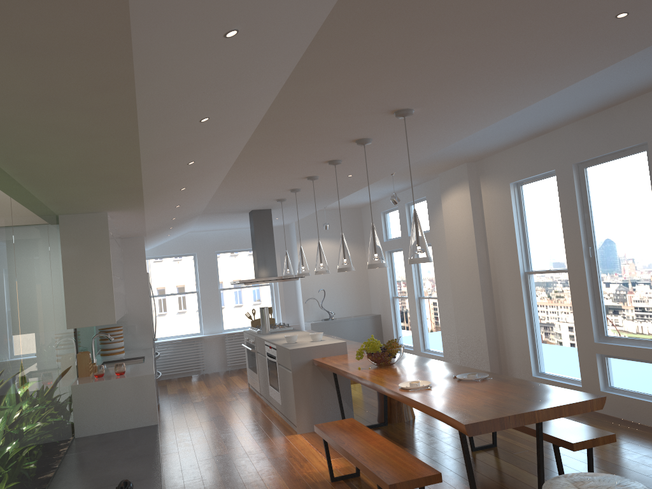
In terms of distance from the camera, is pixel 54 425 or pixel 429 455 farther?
pixel 429 455

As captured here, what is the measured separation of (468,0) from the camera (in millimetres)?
2198

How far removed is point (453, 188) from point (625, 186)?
251cm

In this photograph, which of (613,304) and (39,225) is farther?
(613,304)

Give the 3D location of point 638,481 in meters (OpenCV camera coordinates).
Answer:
(2.02, 1.53, 3.64)

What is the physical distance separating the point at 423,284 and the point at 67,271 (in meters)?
5.35

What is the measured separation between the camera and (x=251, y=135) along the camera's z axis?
12.8ft

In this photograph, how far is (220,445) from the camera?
5.42m

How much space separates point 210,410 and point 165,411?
672 millimetres

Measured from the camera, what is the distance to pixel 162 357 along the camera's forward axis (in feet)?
32.1

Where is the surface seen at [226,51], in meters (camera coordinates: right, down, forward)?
(-0.37, -0.72, 2.10)

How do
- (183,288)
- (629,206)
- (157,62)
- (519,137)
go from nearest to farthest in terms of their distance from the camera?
(157,62) < (629,206) < (519,137) < (183,288)

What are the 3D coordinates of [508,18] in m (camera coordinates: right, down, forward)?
(0.77, -0.96, 2.39)

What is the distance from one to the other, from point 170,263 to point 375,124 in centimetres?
708

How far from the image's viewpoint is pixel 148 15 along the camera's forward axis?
5.14 ft

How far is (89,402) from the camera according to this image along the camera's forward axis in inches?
189

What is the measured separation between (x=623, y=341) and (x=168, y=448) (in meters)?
4.34

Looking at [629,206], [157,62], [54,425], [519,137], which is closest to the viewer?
[157,62]

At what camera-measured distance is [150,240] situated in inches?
328

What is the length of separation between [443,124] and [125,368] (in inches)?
148

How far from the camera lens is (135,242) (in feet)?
24.3

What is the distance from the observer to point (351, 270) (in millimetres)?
4924

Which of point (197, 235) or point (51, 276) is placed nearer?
point (51, 276)
